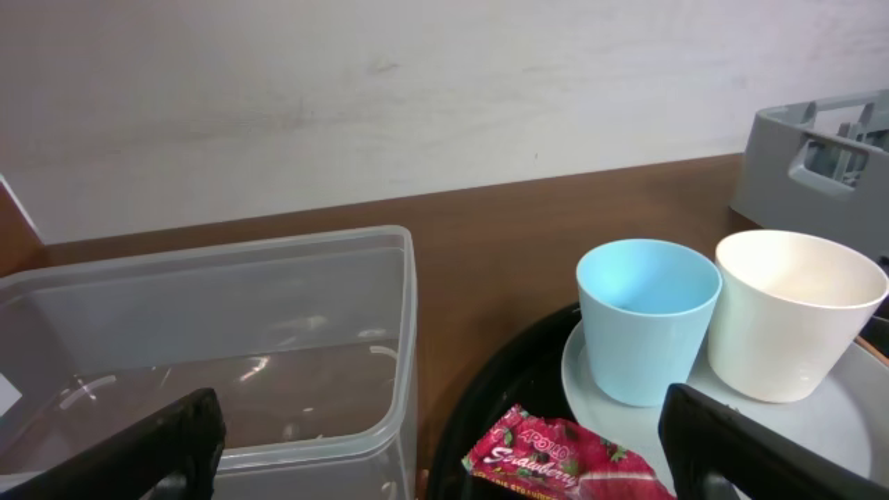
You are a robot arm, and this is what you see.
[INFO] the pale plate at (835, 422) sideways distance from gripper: Right 0.225 meters
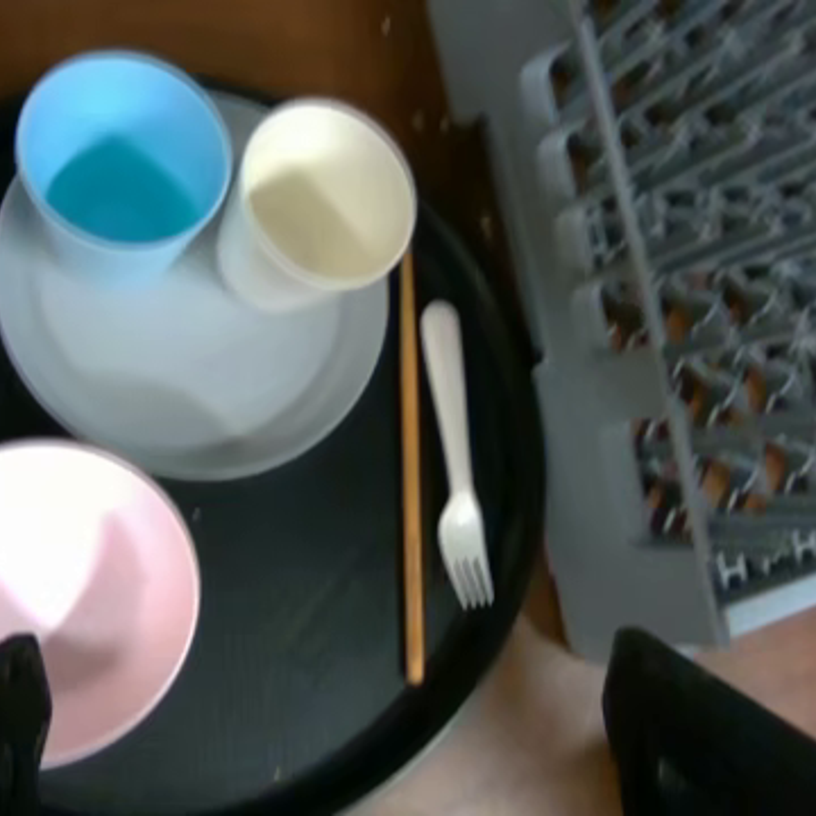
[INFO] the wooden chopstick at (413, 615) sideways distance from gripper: Right 0.042 meters
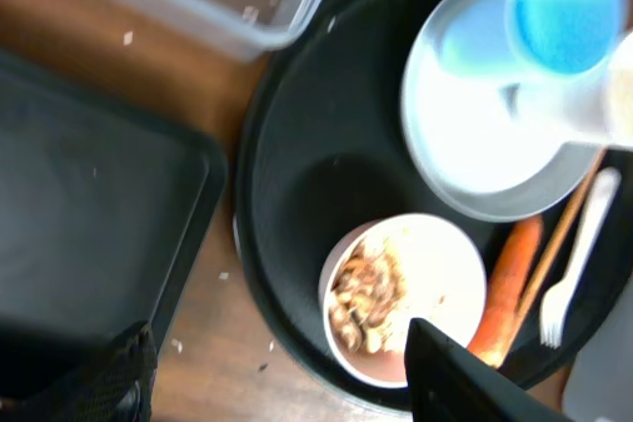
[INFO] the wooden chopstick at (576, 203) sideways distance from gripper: Right 0.254 meters
